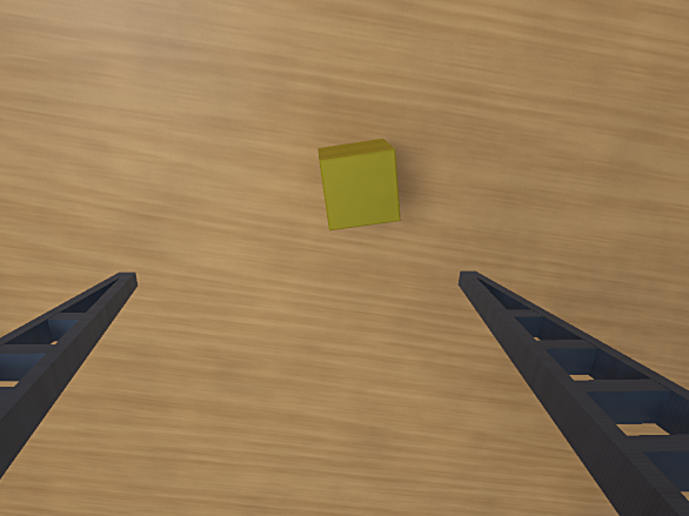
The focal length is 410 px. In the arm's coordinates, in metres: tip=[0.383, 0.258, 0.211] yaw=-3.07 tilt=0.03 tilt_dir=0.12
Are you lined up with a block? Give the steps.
Block: pixel (360, 183)
Spot straight below the gripper: (306, 168)
Gap right in the image ~ 0.029 m
Gap up in the image ~ 0.000 m
Image right, in the arm's axes = (cos(yaw), sin(yaw)) = (cos(-3.07), sin(-3.07)) = (-0.997, -0.072)
Image up, in the arm's axes = (-sin(yaw), cos(yaw)) = (0.072, -0.997)
Move = gap right * image right + gap up * image up = 0.029 * (-0.997, -0.072) + 0.000 * (0.072, -0.997) = (-0.029, -0.002) m
Goal = tip + move = (0.383, 0.258) + (-0.029, -0.002) = (0.354, 0.256) m
Length of the move = sqrt((-0.029)**2 + (-0.002)**2) = 0.029 m
Lined up (within 0.02 m)? 0.029 >= 0.02, so no
